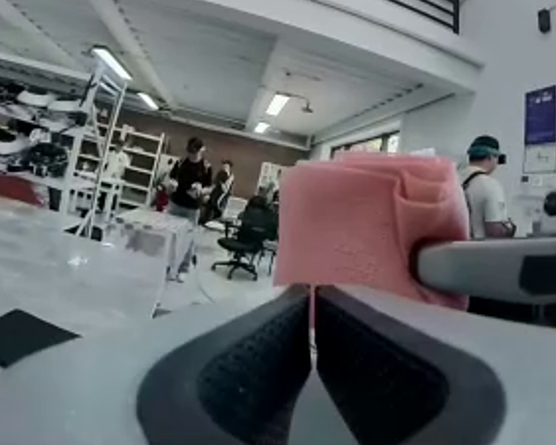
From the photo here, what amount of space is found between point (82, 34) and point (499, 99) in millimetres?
5309

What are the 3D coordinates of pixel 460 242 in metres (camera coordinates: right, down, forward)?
(0.093, 0.014, 0.142)

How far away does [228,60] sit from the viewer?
364.1 centimetres

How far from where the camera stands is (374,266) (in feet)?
0.535

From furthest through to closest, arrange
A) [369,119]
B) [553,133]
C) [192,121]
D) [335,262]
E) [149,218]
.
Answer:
[192,121] > [369,119] > [149,218] > [553,133] > [335,262]

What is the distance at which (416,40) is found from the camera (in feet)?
7.111

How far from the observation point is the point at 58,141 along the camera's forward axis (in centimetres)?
217.4

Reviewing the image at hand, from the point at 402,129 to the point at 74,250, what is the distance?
3839mm

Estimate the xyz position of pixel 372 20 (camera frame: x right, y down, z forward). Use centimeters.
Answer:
(80.1, -168.3, 205.0)

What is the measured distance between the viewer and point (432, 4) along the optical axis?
2334 millimetres

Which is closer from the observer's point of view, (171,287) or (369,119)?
(171,287)

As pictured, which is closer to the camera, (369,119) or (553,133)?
(553,133)

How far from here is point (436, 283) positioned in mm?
149

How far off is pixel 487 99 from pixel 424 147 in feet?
3.382

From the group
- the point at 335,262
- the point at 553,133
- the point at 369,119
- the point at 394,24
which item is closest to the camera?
the point at 335,262

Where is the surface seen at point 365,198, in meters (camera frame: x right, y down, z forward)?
(0.048, -0.012, 0.162)

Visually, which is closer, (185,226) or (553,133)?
(553,133)

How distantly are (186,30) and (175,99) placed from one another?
6.519 ft

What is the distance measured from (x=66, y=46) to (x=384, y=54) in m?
4.926

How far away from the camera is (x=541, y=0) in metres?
1.481

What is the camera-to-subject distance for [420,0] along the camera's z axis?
7.595ft

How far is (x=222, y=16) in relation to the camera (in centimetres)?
208.8

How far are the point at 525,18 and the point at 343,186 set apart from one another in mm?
3101
